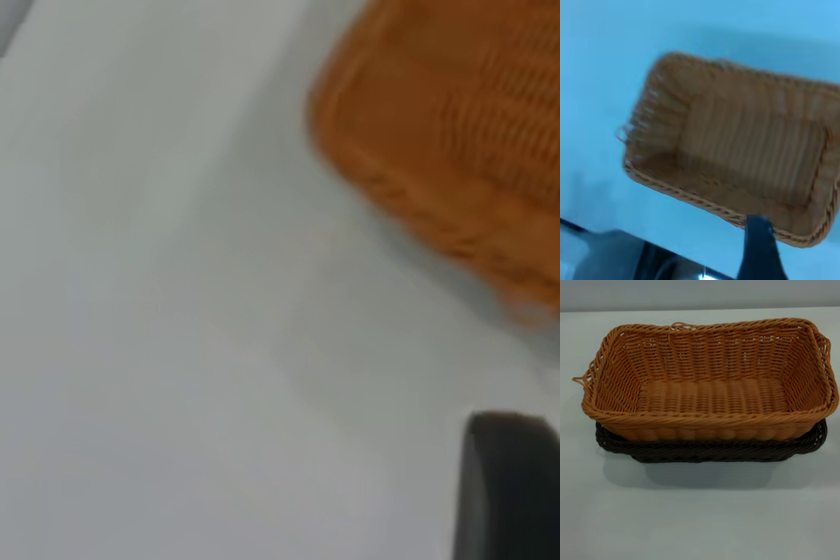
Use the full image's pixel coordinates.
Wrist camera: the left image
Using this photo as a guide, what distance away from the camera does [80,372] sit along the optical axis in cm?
73.5

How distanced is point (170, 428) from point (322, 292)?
11.1 cm

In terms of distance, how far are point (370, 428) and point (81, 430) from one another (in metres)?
0.165

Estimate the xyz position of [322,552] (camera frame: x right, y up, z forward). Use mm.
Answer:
(20, -136, 667)

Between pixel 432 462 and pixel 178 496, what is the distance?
138 millimetres

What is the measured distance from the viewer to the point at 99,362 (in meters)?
0.733

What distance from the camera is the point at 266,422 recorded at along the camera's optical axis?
0.691 meters

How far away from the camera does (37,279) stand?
2.487 feet

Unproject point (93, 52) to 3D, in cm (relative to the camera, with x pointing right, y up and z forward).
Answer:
(-11.3, 13.8, 78.0)

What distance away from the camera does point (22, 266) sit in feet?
2.506

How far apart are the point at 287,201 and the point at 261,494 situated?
0.515ft

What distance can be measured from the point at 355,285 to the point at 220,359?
3.31 inches

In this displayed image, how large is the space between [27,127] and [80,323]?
0.132 meters

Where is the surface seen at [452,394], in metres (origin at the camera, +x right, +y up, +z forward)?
(0.085, -0.057, 0.661)

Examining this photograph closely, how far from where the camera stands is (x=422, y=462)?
0.660 m

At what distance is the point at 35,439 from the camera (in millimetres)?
736

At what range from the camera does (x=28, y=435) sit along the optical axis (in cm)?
73.8

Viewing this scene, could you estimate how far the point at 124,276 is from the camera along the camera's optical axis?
0.737 meters
